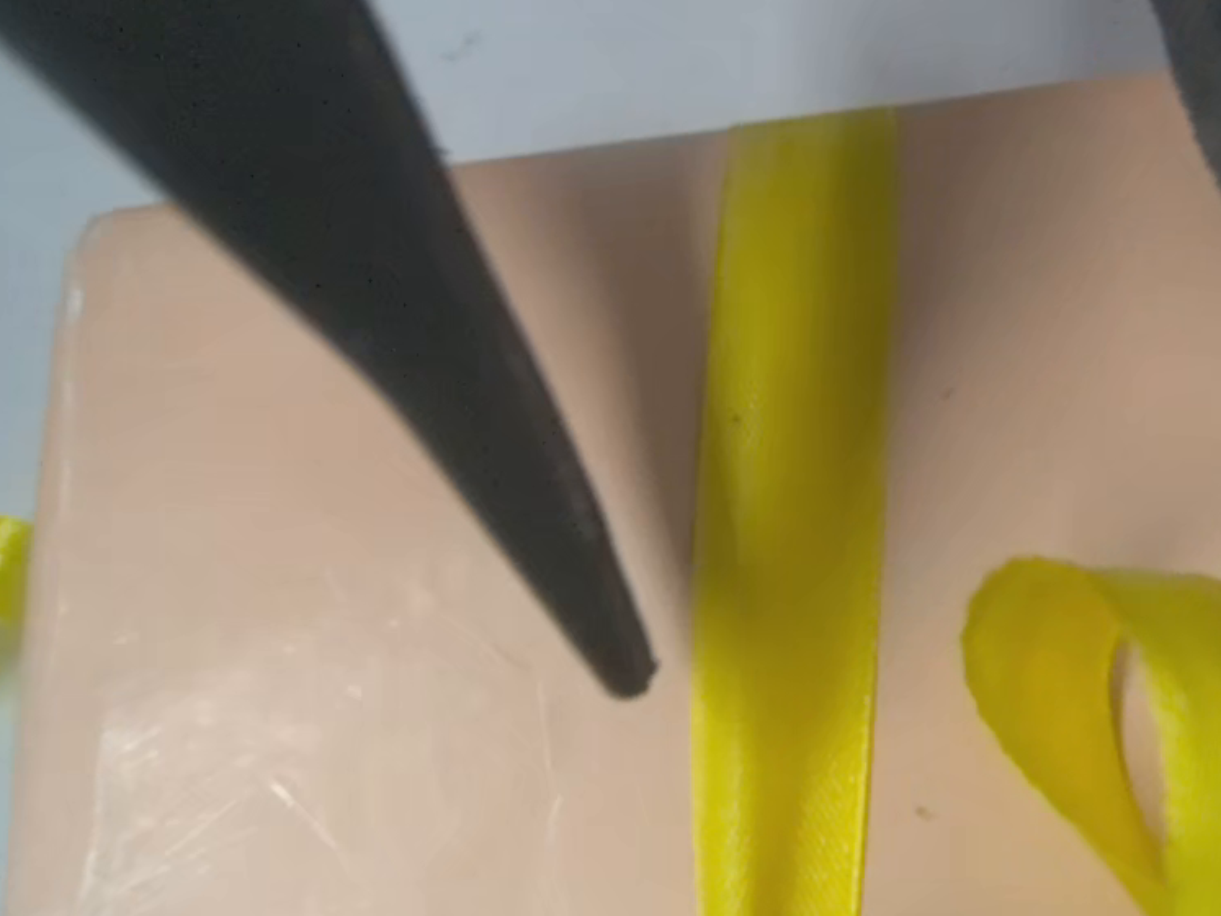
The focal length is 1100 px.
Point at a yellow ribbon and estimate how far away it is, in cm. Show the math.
Position in the image: (787, 553)
Endpoints: (691, 611), (878, 619)
Size in the image = √((878 - 691)² + (619 - 611)²) = 187 px
True size ≈ 1.8 cm
Distance = focal length · true size / size in the image = 1100 · 1.8 / 187 = 10.6 cm
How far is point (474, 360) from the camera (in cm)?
7.3
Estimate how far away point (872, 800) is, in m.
0.101
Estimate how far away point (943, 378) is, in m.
0.114
